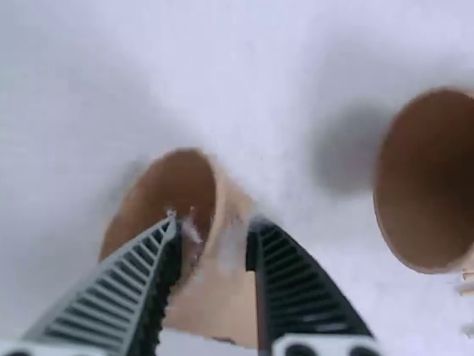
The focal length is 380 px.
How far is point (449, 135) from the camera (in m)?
0.165
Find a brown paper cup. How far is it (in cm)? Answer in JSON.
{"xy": [424, 183], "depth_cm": 17.8}
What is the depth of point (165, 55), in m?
0.177
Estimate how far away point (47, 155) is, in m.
0.197
